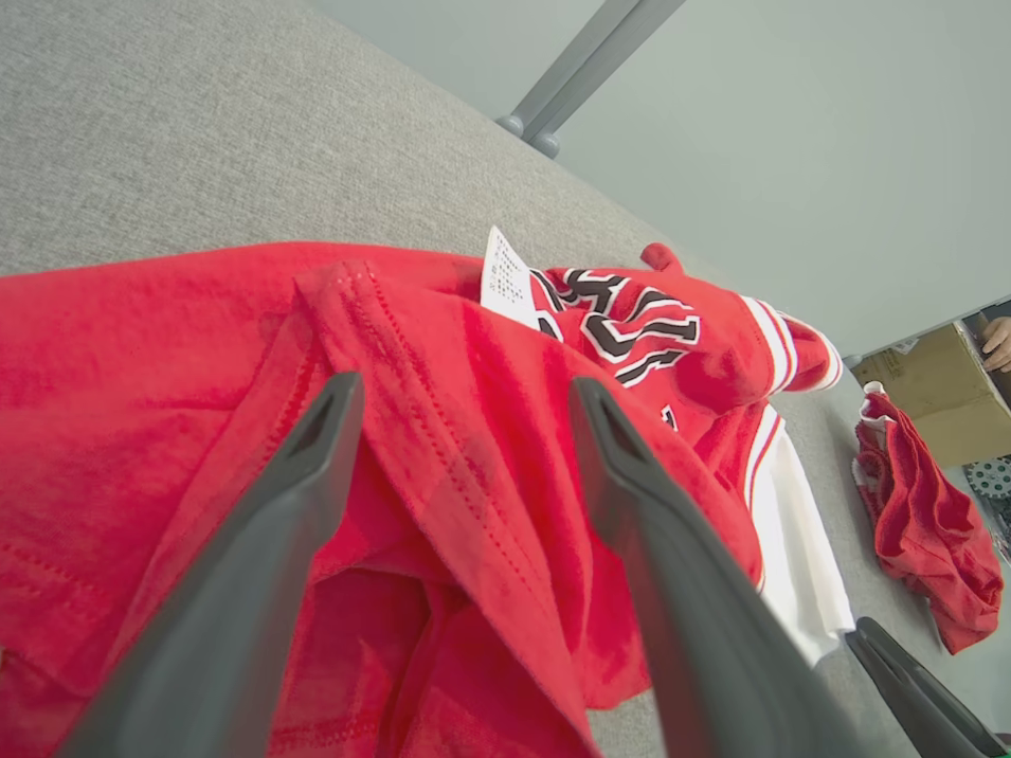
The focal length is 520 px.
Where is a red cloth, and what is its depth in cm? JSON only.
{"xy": [932, 541], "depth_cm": 31.0}
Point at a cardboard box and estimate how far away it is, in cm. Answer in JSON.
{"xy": [974, 411], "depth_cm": 83.1}
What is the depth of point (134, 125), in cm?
16.4
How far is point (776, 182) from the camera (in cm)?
63.5
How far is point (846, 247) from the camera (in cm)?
71.3
